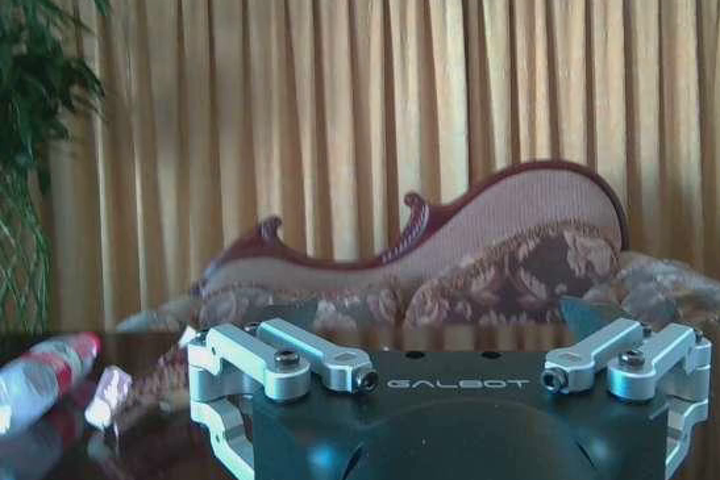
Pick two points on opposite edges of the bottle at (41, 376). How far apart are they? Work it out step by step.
Physical size ≈ 6.1 cm
Endpoints: (25, 354), (57, 399)
Size in the image = √((57 - 25)² + (399 - 354)²) = 55 px
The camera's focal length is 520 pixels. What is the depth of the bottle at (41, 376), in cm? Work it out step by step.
Distance = focal length · physical size / size in the image = 520 · 6.1 / 55 = 57.7 cm
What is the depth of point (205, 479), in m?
0.432
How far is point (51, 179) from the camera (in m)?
2.585
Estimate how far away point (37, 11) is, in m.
2.008
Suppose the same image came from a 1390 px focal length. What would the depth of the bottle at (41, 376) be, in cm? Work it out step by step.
Distance = focal length · physical size / size in the image = 1390 · 6.1 / 55 = 154.2 cm
